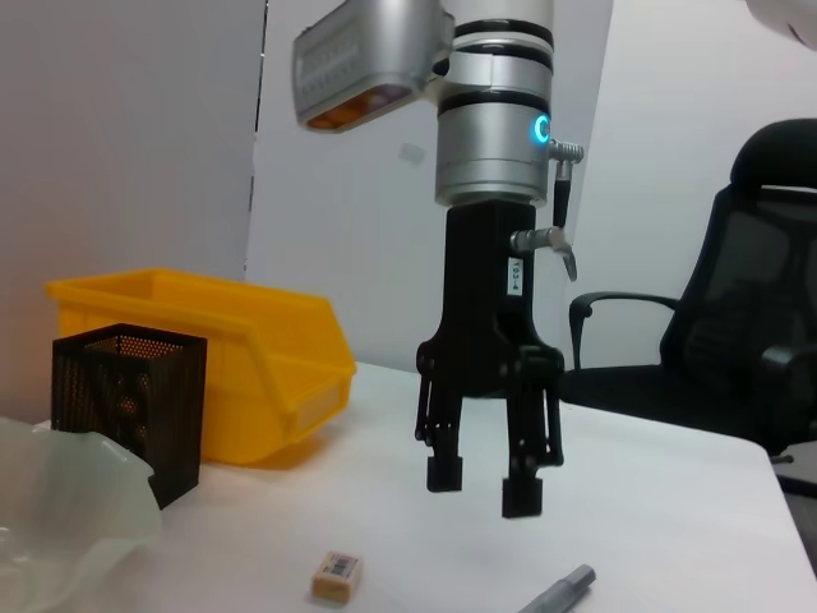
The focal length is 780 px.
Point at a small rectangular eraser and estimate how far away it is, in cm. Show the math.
Location: (338, 575)
Endpoints: (317, 570), (352, 585)
Size in pixels = sqrt((352 - 317)**2 + (585 - 570)**2) = 38 px
Physical size ~ 2.2 cm
Distance from the camera = focal length * physical size / size in pixels = 780 * 2.2 / 38 = 45.2 cm
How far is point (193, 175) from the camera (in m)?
0.85
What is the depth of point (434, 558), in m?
0.50
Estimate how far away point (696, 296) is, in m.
2.29
